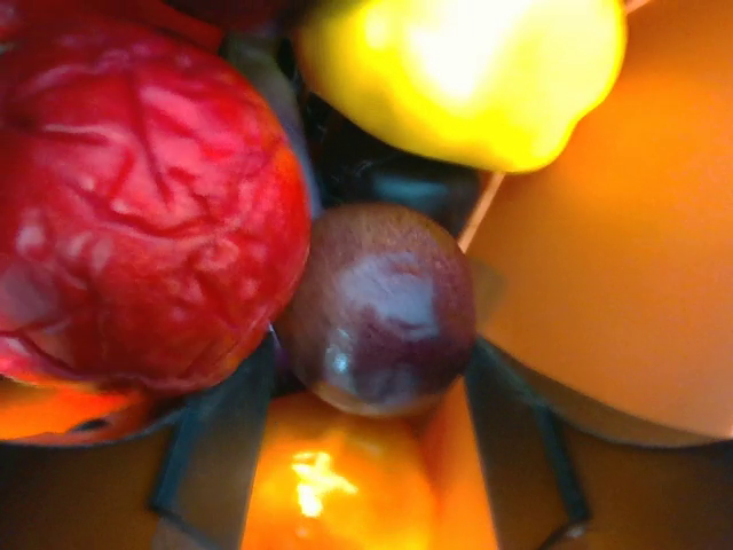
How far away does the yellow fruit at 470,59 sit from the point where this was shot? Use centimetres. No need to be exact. ~10 centimetres
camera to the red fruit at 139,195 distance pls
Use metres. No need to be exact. ~0.07 metres
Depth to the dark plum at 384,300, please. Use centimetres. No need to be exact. ~11 centimetres
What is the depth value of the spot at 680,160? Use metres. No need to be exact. ~0.11 metres
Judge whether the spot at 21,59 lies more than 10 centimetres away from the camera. no
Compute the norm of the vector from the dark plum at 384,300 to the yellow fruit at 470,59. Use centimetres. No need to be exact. ~6 centimetres
